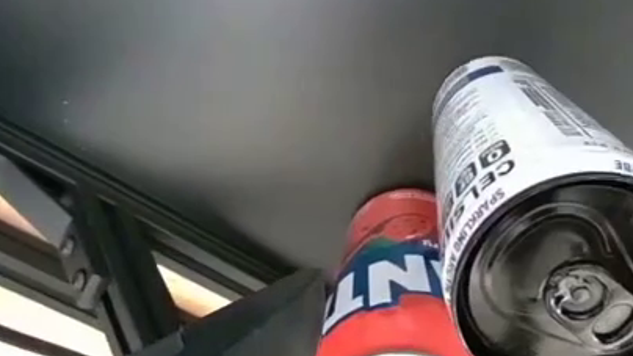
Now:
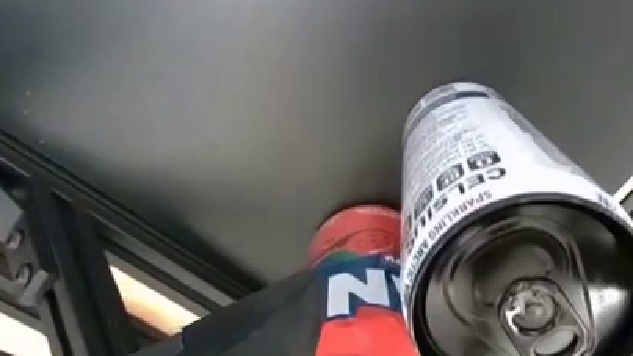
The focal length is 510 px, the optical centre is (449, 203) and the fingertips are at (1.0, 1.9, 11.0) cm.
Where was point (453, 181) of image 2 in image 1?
[483, 169]
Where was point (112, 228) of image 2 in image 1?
[156, 228]
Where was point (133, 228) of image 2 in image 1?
[177, 227]
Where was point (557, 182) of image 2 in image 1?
[591, 161]
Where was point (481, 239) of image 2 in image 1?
[519, 227]
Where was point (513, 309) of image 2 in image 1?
[558, 295]
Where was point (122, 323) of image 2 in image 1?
[173, 320]
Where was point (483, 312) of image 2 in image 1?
[524, 302]
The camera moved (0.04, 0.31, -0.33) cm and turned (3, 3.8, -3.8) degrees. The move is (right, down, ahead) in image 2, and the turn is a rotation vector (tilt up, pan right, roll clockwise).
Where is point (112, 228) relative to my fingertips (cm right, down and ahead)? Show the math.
Match in image 1: (156, 228)
Lens distortion: small
Without the rotation = (156, 228) rotated by (-3, -3.8, 3.8) degrees = (106, 235)
Shift in y = 235 - 228 = 7 px, too small to triangulate
Estimated depth ≈ 23.8 cm
Right of the camera ≈ -16.0 cm
Down from the camera ≈ 1.2 cm
Offset = (right, down, depth) - fingertips = (-16.0, 1.2, 23.8) - (1.0, 1.9, 11.0) = (-17.0, -0.7, 12.8) cm
Between the fingers? no
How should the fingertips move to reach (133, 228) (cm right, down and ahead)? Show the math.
Match in image 1: (177, 227)
Lens distortion: small
Without the rotation = (177, 227) rotated by (-3, -3.8, 3.8) degrees = (129, 235)
Shift in y = 235 - 228 = 7 px, too small to triangulate
Estimated depth ≈ 24.7 cm
Right of the camera ≈ -15.5 cm
Down from the camera ≈ 1.2 cm
Offset = (right, down, depth) - fingertips = (-15.5, 1.2, 24.7) - (1.0, 1.9, 11.0) = (-16.5, -0.7, 13.7) cm
Between the fingers? no
